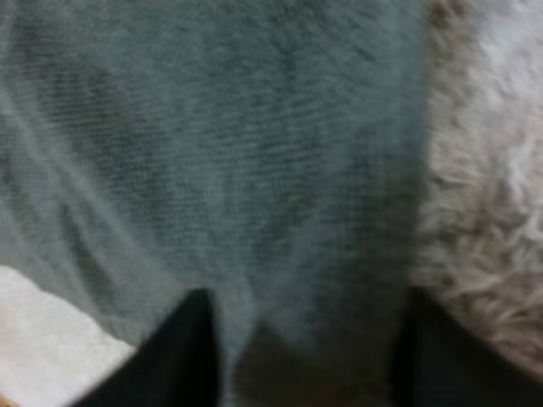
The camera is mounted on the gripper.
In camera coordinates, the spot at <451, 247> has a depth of 3.9 inches.
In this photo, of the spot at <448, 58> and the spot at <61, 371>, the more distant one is the spot at <61, 371>.
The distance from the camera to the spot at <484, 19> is 3.2 inches.
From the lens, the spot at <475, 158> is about 3.6 inches away.
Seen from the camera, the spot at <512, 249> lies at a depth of 3.6 inches.
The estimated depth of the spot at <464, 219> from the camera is 3.8 inches.
